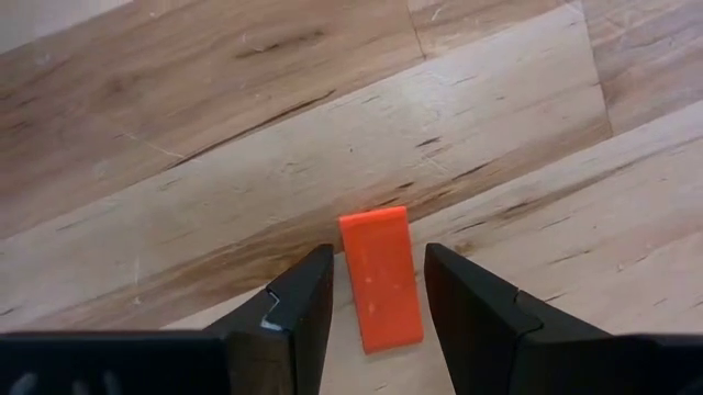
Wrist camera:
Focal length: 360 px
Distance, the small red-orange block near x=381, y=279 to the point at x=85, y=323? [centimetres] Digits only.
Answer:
9.7
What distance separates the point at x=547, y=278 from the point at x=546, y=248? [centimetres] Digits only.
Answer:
1.1
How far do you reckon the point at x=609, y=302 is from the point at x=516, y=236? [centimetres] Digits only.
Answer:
4.7
